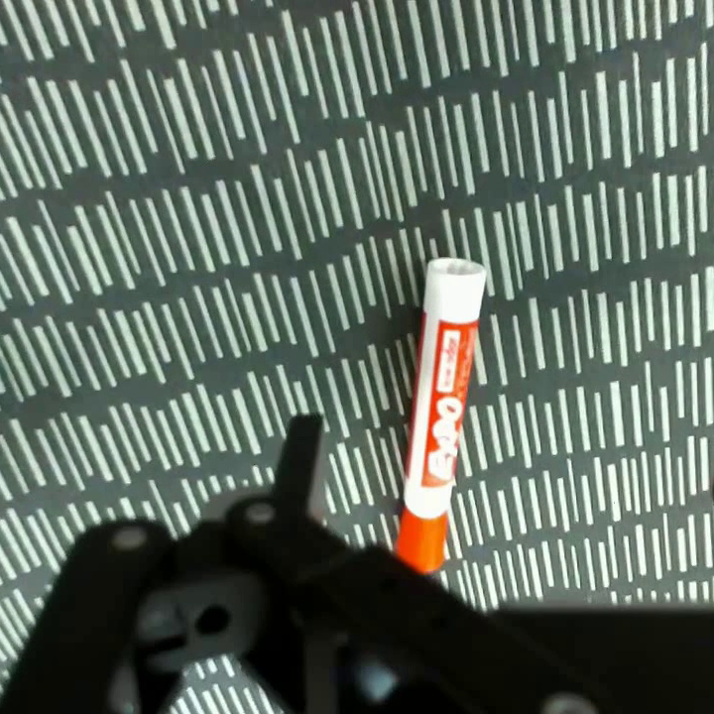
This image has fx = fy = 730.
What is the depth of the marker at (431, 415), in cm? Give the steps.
Physical span ≈ 1.6 cm
Endpoints: (413, 413), (462, 419)
Span in the image = √((462 - 413)² + (419 - 413)²) = 49 px
Depth = focal length · physical span / span in the image = 730 · 1.6 / 49 = 23.8 cm
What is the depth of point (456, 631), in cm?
8.3
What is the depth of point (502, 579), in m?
0.296
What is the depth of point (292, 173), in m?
0.221
